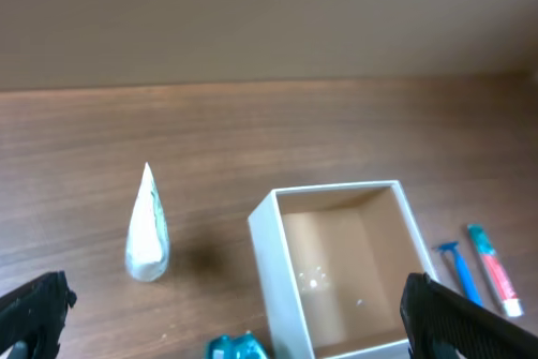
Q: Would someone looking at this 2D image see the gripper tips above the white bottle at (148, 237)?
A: no
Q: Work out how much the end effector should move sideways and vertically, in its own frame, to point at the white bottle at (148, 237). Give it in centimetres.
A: 7 left and 10 down
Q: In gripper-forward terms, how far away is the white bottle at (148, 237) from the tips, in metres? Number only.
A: 0.15
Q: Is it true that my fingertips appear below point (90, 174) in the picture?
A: yes
